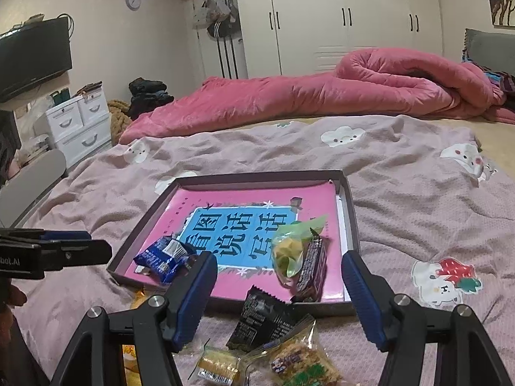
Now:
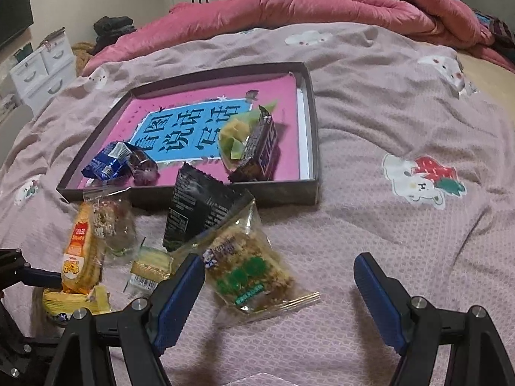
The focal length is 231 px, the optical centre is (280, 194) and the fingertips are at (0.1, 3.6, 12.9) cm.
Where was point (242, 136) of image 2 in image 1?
[296, 254]
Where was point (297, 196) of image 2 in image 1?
[343, 311]
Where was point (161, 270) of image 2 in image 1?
[229, 367]
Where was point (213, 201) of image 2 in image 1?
[279, 319]
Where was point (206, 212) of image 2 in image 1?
[272, 327]
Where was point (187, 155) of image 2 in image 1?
[242, 263]
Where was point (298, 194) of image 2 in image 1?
[344, 310]
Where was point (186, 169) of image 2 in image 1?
[254, 290]
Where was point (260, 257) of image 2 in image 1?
[319, 364]
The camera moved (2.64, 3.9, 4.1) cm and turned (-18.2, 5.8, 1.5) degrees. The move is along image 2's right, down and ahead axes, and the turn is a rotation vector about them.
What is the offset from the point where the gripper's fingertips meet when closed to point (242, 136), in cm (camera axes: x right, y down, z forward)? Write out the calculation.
Same point in image 1: (296, 254)
Lens distortion: too large to triangulate
Depth by eye ~ 19.6 cm
Right of the camera ~ -3.3 cm
Down from the camera ~ -5.1 cm
Offset = (right, down, depth) - fingertips = (-3.3, -5.1, 19.6) - (0.1, 3.6, 12.9) = (-3.4, -8.7, 6.7) cm
Would closing now pinch that exact spot? no
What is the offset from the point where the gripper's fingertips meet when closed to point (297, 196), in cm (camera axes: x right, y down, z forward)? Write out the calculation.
Same point in image 1: (343, 311)
Lens distortion: too large to triangulate
Depth by eye ~ 16.9 cm
Right of the camera = (x - centre x) * depth / focal length = (297 - 280) * 16.9 / 231 = 1.2 cm
Down from the camera = (y - centre y) * depth / focal length = (196 - 194) * 16.9 / 231 = 0.1 cm
Offset = (right, down, depth) - fingertips = (1.2, 0.1, 16.9) - (0.1, 3.6, 12.9) = (1.1, -3.5, 4.0) cm
Would closing now pinch that exact spot? no
